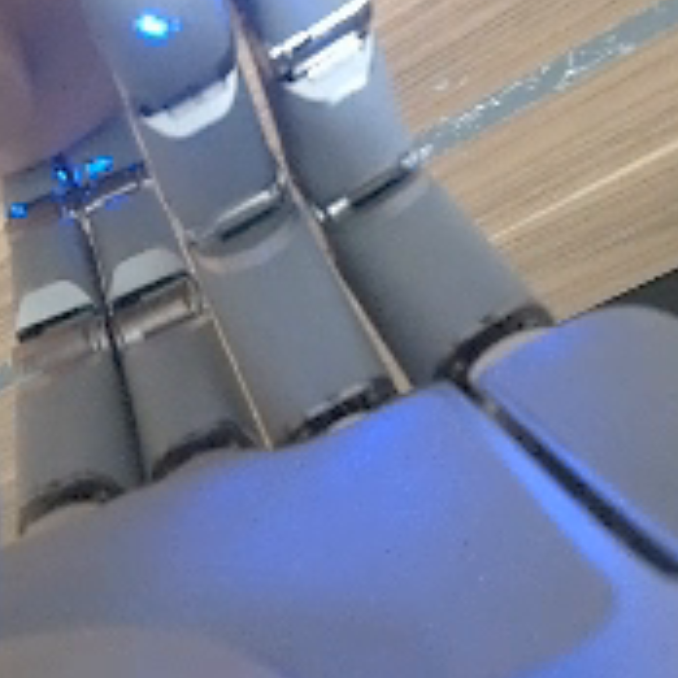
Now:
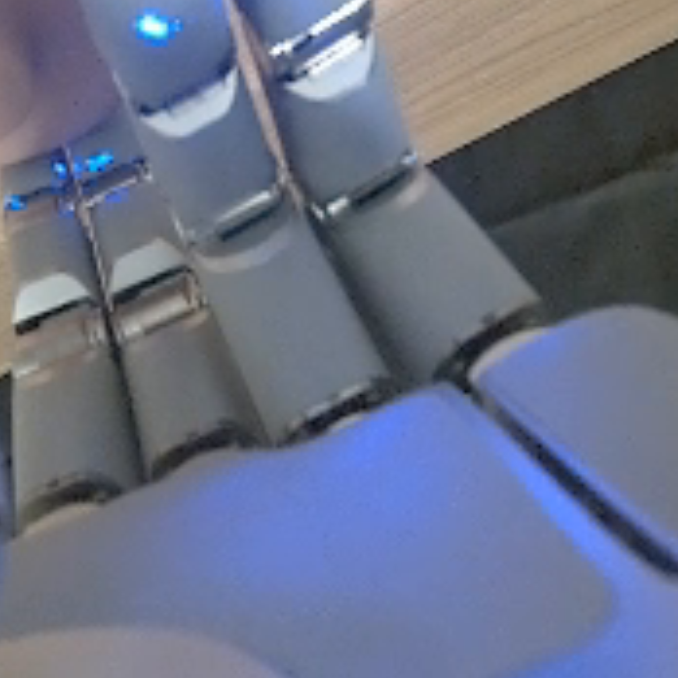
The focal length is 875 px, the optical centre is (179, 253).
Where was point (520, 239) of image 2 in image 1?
hidden
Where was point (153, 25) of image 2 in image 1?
moved
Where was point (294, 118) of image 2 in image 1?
on the gripper
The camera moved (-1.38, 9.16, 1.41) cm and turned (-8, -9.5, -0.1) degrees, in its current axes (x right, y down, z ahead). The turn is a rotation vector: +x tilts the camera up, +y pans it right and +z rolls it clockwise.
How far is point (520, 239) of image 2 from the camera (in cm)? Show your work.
In image 1: hidden, so can't triangulate
Depth by eye: about 46.6 cm
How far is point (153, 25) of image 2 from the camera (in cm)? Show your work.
In image 1: it moved, so can't triangulate
Depth by eye: about 10.2 cm
